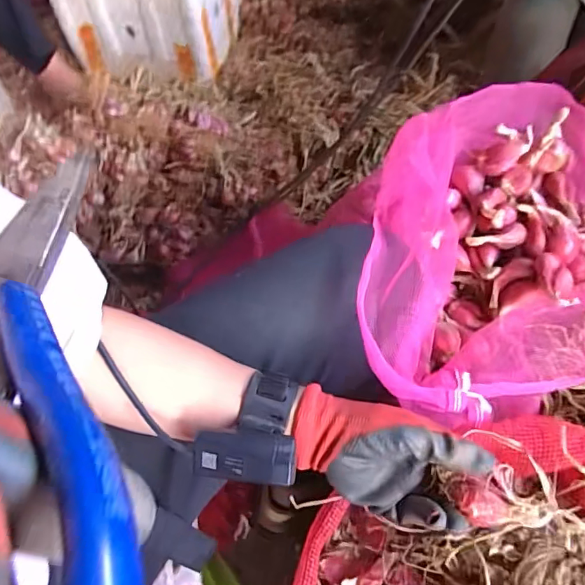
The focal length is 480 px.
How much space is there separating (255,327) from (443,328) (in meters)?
0.20

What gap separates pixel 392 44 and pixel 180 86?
763mm

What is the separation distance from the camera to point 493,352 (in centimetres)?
49.2

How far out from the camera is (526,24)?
1074 mm

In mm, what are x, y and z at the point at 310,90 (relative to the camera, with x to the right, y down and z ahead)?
(47, -493, 1276)

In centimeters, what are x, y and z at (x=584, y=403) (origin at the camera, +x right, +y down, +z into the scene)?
(28.3, 10.8, 45.2)

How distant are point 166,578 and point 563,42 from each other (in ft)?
3.90

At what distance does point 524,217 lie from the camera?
1.640 feet

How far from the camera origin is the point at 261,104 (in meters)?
1.23

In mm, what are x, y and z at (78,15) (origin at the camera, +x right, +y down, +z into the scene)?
(-574, -732, 1414)

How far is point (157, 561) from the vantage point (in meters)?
0.38

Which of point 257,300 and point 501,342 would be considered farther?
point 501,342

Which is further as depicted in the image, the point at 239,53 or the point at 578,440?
the point at 239,53

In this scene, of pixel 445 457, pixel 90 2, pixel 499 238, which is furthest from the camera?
pixel 90 2

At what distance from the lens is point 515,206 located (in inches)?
19.83

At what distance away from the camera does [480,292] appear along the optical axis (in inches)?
20.67

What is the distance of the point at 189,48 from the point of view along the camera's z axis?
140.2 cm

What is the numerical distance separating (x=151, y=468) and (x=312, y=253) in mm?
230

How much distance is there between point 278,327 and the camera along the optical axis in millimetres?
407

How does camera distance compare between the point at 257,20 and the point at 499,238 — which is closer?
the point at 499,238

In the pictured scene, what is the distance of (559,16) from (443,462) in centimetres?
102.6

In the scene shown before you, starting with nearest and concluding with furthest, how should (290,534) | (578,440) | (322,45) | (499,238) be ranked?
(578,440)
(499,238)
(290,534)
(322,45)

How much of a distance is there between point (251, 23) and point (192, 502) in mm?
1653
